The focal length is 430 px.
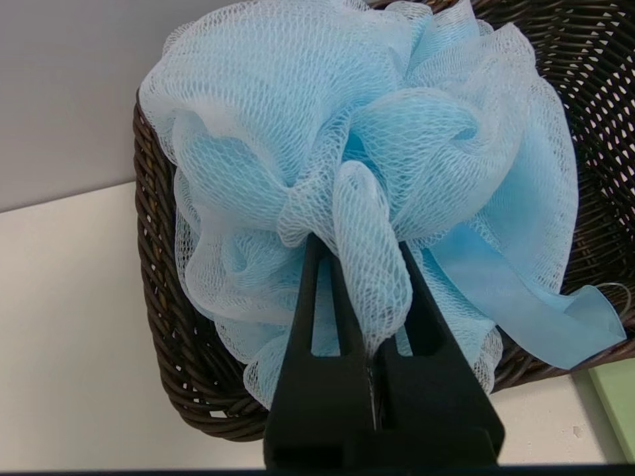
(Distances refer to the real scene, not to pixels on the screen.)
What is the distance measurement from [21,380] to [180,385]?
0.606 feet

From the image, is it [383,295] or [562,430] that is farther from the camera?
[562,430]

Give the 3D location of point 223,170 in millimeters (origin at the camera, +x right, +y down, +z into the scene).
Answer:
(-23, -16, 104)

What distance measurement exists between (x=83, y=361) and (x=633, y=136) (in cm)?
37.5

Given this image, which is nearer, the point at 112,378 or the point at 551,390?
the point at 551,390

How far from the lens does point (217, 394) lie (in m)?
0.170

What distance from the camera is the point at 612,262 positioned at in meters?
0.260

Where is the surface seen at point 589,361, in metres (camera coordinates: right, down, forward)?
(0.102, 0.047, 0.160)

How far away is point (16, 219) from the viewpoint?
1.094 feet

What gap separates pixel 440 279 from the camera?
0.415 ft

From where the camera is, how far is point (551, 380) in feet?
0.812

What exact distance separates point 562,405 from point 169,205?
241mm

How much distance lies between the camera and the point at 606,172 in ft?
0.891

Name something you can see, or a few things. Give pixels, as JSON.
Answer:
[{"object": "sponge", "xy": [360, 152]}]

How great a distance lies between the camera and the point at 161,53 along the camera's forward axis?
0.759 ft

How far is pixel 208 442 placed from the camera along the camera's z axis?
0.257m

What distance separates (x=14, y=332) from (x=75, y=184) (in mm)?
114

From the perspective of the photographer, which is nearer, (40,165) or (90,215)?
(40,165)
